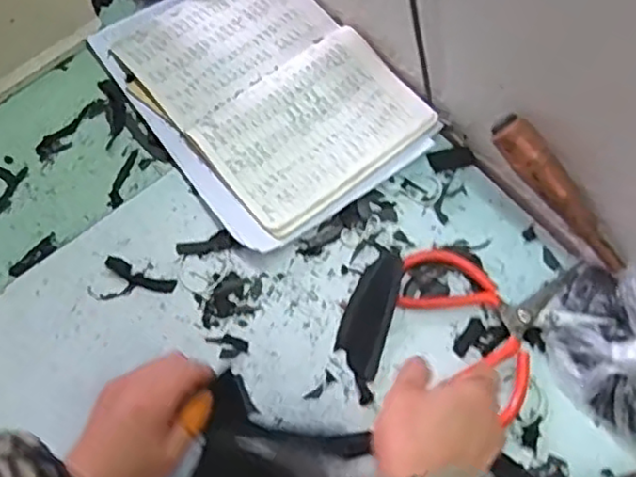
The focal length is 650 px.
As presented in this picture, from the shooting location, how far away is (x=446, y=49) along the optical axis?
57.7cm

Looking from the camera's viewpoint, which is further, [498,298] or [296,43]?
[296,43]

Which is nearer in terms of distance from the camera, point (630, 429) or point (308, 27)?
point (630, 429)

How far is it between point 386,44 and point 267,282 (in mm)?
261

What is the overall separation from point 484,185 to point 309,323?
0.717ft

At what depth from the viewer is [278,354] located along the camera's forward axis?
55.7cm

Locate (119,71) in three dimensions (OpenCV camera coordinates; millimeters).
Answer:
(-201, -170, 644)

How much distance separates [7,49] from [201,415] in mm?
392

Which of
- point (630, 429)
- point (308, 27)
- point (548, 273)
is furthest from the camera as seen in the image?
point (308, 27)

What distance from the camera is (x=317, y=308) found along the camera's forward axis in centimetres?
57.5

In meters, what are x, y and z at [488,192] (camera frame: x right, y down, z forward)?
(0.164, -0.045, 0.631)

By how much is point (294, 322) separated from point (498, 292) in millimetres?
181

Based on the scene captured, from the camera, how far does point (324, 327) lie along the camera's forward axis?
1.865 feet

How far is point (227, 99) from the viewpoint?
2.055 feet

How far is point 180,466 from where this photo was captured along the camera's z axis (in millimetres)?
516

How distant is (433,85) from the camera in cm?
62.0

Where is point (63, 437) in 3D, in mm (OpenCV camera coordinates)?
(-202, 157, 518)

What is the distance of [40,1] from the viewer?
1.956ft

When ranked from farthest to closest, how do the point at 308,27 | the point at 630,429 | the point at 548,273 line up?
the point at 308,27, the point at 548,273, the point at 630,429

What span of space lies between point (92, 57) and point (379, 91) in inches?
11.73

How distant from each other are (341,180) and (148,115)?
0.202m

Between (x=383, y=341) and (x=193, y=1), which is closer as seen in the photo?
(x=383, y=341)

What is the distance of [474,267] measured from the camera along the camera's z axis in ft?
1.929
